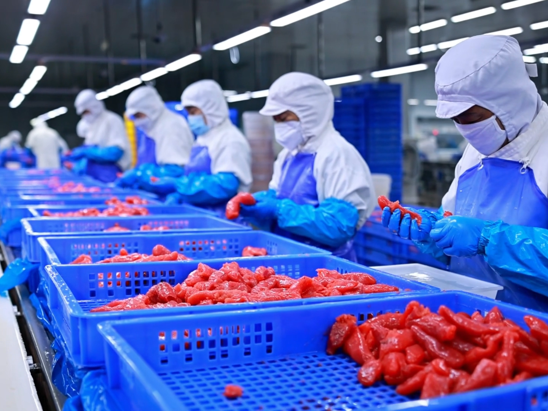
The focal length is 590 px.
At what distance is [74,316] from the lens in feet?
4.70

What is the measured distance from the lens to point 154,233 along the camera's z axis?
9.54ft

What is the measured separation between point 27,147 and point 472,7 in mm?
11999

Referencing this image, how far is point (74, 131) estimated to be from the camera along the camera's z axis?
30057mm

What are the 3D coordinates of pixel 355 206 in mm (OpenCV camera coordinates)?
(437, 3, 3228)

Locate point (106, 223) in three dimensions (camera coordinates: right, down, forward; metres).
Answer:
(-0.98, 0.10, 3.45)

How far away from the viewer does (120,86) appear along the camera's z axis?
42.5 feet

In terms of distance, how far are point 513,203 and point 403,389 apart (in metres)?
1.13

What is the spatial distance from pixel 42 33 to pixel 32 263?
1139 centimetres

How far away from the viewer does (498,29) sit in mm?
11998

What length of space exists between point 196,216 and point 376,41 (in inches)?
437

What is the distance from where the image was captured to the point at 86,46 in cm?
1273

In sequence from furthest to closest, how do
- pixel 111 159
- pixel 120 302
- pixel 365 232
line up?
pixel 111 159, pixel 365 232, pixel 120 302

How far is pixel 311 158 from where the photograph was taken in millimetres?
3514

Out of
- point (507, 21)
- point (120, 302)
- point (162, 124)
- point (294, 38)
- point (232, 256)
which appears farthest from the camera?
point (294, 38)

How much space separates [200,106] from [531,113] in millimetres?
3381

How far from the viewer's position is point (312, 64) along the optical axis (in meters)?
17.5

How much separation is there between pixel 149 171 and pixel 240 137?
1.67m

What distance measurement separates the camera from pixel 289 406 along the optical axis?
1216 millimetres

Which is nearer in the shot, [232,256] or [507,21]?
[232,256]

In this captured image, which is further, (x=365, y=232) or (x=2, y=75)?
(x=2, y=75)

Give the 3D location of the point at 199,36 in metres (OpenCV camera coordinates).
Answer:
(-1.08, -2.45, 8.61)

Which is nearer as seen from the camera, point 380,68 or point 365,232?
point 365,232
